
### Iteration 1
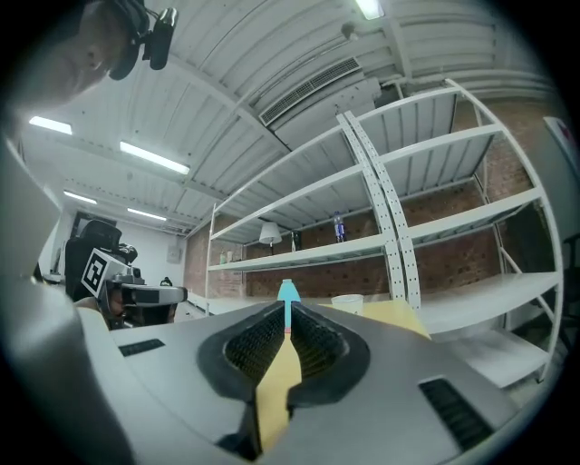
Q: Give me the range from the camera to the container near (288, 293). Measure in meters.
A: ~0.36 metres

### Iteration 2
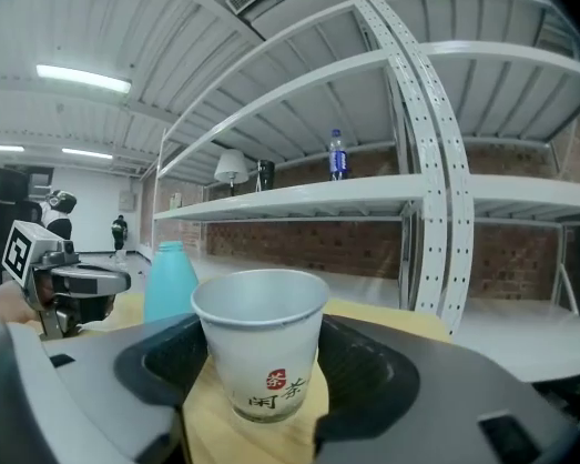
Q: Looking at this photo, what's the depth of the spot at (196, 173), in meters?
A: ~1.36 metres

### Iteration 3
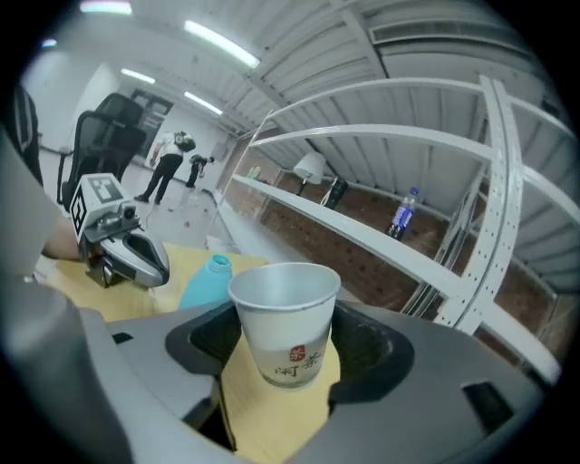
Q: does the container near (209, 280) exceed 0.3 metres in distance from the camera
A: no
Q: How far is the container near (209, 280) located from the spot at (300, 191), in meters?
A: ~0.88 metres
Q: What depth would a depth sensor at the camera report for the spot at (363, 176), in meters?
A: ~0.91 metres
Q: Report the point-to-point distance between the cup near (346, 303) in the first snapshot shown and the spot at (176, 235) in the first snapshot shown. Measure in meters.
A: ~6.46 metres
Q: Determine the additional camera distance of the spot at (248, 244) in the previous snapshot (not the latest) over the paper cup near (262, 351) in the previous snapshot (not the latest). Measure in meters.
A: ~1.43 metres
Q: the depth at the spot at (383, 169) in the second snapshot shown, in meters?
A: ~0.94 metres
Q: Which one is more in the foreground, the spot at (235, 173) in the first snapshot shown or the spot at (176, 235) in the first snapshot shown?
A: the spot at (235, 173) in the first snapshot shown
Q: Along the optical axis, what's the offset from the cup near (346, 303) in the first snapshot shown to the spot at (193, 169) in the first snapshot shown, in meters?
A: ~1.95 metres
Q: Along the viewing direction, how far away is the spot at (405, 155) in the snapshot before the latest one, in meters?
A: ~0.72 metres
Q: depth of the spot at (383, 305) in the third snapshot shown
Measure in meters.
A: ~0.75 metres
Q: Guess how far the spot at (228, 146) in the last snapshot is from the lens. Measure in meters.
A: ~4.70 metres
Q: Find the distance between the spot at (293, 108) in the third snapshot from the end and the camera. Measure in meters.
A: ~1.28 metres
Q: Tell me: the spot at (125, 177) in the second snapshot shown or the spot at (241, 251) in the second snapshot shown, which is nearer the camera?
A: the spot at (241, 251) in the second snapshot shown
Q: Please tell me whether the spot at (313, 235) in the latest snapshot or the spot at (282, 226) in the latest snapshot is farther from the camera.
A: the spot at (282, 226) in the latest snapshot
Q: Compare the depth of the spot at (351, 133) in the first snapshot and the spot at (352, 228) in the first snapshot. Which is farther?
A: the spot at (352, 228) in the first snapshot
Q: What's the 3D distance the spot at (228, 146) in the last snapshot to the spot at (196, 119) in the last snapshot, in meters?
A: ~1.62 metres
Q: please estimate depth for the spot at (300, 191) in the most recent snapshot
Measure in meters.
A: ~0.93 metres
